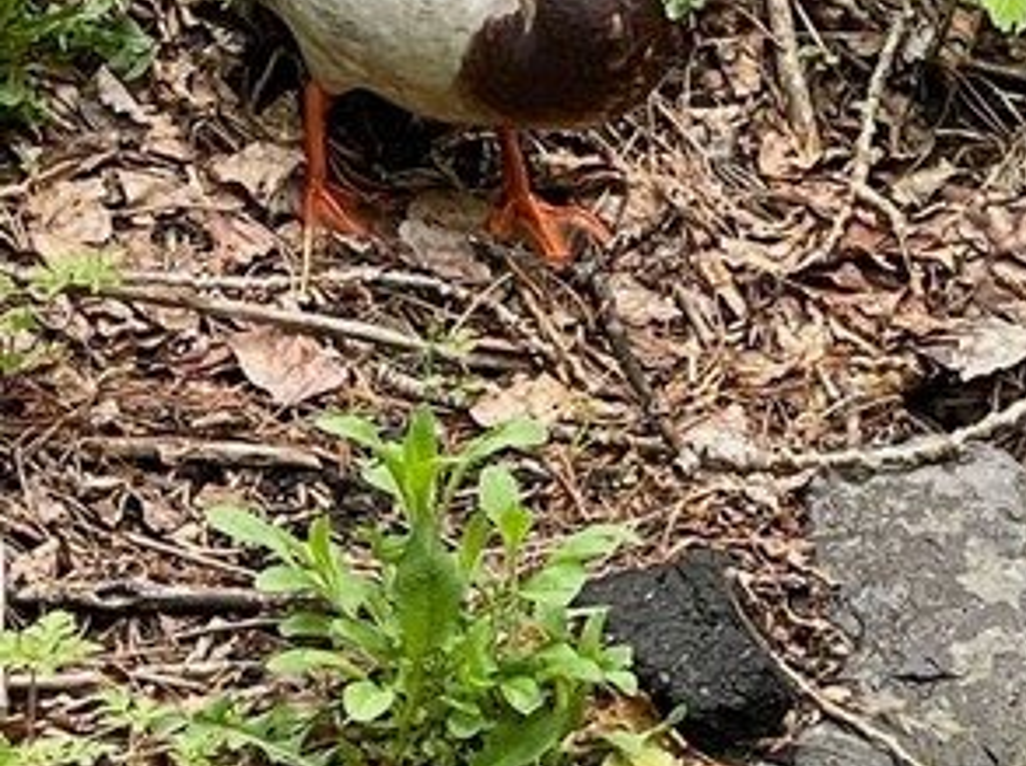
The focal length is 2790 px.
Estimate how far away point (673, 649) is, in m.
2.88
